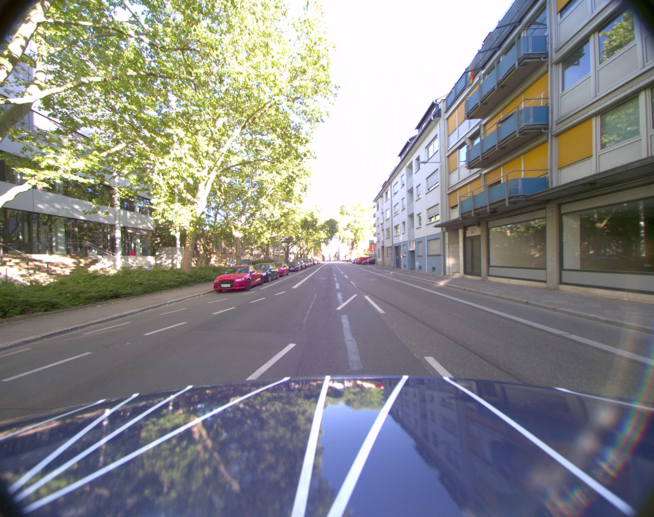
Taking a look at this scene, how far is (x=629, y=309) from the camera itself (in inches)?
253

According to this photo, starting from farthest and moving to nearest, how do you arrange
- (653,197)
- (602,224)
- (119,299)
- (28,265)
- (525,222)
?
(602,224), (28,265), (525,222), (119,299), (653,197)

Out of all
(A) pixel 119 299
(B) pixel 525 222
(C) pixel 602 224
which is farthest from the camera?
(C) pixel 602 224

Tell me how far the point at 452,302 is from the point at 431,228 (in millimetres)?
12818

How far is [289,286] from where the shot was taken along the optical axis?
14645mm

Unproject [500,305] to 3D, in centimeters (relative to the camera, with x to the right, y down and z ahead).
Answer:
(611, 156, 816)

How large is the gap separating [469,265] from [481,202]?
16.2 ft

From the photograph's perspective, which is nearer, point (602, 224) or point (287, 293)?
point (287, 293)

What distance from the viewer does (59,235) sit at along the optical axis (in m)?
19.1

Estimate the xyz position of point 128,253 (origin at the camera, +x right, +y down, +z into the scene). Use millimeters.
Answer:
(-21549, -836, 24775)

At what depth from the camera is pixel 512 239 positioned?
1275 centimetres

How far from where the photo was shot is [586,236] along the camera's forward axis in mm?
12705

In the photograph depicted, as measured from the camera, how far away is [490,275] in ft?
41.5

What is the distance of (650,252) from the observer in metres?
14.6

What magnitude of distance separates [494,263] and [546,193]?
17.9 feet

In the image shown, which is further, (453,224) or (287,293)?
(453,224)

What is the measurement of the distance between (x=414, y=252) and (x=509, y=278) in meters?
14.8

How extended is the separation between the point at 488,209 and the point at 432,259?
31.5 ft

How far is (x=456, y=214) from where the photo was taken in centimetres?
1611

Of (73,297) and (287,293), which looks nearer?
(73,297)

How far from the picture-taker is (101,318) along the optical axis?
7.24 metres

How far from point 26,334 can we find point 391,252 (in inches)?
1309

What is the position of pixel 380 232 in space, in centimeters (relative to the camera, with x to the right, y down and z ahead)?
(926, -506, 4064)
